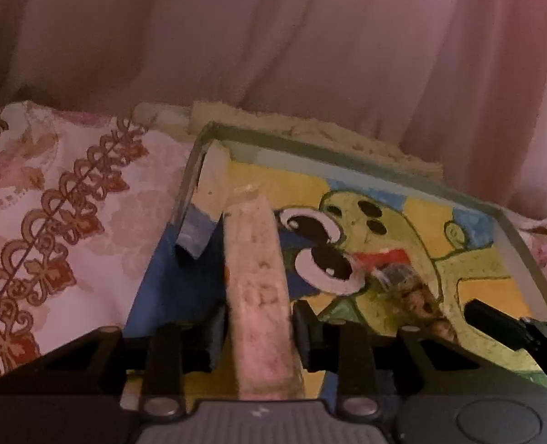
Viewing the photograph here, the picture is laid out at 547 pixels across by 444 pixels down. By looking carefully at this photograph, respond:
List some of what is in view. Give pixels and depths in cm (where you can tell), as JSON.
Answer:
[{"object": "bedsheet", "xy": [7, 229], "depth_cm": 15.4}, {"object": "long snack packet", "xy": [256, 293]}]

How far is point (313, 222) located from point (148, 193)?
129 millimetres

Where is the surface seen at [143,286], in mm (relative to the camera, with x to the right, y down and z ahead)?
(-56, 28, 138)

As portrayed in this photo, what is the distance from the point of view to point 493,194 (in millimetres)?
430

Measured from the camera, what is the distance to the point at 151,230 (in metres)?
0.215

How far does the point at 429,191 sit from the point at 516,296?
0.493 ft

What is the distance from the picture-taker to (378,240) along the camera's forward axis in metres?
0.276

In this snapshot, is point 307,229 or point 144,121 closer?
point 307,229

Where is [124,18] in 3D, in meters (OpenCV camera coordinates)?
(-0.168, -0.235, 0.309)

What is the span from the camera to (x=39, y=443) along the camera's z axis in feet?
0.131

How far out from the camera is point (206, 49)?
380mm

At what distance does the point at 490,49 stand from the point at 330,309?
18.93 inches

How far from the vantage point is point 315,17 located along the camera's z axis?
359mm

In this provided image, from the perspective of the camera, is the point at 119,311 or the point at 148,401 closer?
the point at 148,401

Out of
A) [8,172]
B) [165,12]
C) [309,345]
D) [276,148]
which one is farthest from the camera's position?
[165,12]

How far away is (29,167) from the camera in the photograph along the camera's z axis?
0.193m

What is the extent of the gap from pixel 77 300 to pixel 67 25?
0.979 feet

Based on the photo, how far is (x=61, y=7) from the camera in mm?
246
